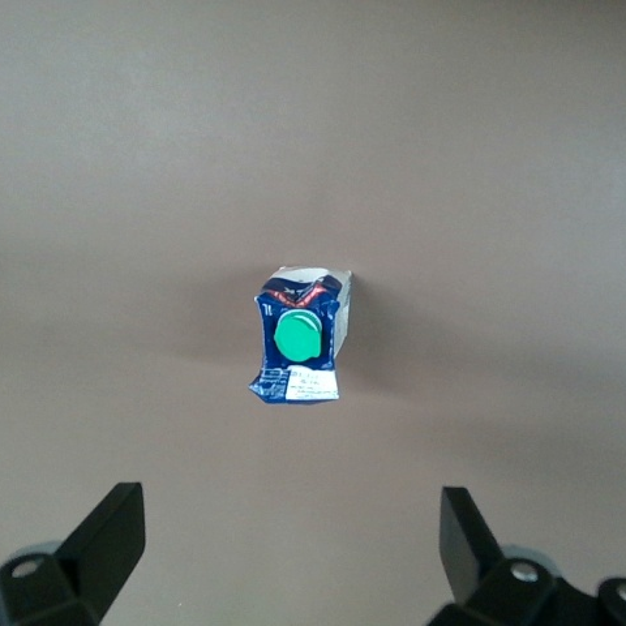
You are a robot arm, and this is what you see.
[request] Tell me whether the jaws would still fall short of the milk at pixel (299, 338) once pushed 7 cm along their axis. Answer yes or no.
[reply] Yes
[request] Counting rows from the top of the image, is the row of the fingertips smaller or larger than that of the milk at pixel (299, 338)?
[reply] Larger
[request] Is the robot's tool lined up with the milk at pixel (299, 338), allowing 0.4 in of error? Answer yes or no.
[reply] No
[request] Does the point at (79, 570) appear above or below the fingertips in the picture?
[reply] Below
